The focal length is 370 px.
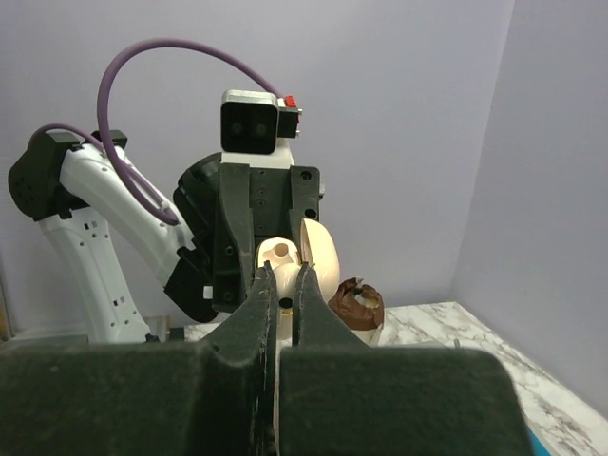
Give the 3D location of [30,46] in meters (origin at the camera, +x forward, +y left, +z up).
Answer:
(0.598, 0.447, 0.298)

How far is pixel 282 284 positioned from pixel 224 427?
0.081m

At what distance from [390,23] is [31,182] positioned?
0.694 metres

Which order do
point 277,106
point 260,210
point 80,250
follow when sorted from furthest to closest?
point 80,250 → point 277,106 → point 260,210

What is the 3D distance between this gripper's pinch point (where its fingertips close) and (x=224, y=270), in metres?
0.114

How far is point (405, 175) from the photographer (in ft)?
2.896

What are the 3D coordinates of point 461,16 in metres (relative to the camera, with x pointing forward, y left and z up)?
(0.794, -0.333, 0.460)

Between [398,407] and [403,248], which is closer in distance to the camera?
[398,407]

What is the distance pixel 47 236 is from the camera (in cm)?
45.5

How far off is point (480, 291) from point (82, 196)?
896 millimetres

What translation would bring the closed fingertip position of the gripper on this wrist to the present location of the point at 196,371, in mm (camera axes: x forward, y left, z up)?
(-112, 5, 6)

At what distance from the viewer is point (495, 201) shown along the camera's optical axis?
0.894 meters

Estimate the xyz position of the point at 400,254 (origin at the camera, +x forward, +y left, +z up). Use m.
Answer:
(0.954, -0.240, -0.062)

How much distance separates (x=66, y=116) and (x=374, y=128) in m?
0.596

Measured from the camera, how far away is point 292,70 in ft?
2.387

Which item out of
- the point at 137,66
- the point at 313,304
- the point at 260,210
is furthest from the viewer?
the point at 137,66

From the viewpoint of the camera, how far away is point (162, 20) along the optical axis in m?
0.637

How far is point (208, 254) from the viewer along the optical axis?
357 millimetres

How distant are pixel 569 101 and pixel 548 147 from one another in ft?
0.304

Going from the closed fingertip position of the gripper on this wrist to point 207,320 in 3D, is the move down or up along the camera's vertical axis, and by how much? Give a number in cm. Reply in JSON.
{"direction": "down", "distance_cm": 7.0}

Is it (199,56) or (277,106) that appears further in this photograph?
(199,56)

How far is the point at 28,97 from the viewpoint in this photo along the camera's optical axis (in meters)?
0.619

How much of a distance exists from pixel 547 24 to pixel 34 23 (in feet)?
3.103

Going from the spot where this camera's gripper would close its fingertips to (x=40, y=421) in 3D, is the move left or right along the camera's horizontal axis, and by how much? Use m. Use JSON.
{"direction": "left", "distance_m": 0.016}

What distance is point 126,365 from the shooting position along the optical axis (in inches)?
1.30

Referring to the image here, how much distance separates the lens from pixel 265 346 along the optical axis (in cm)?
7.8
